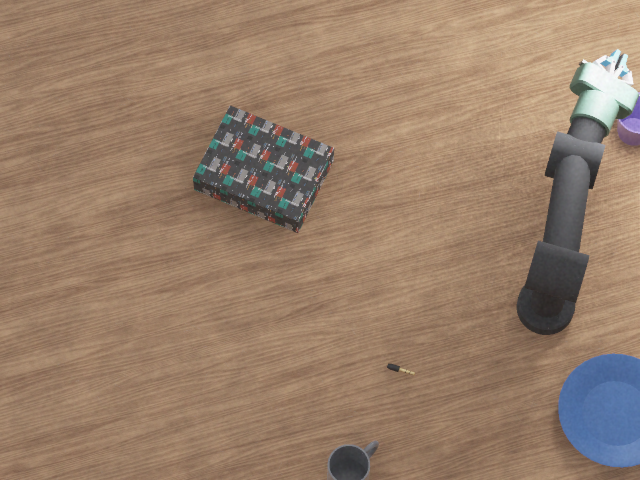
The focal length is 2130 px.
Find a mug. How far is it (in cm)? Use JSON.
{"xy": [351, 462], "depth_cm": 375.2}
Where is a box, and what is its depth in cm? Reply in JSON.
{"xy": [263, 169], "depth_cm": 390.5}
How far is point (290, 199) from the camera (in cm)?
388.3
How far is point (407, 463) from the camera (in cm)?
375.7
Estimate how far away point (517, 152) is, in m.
3.99
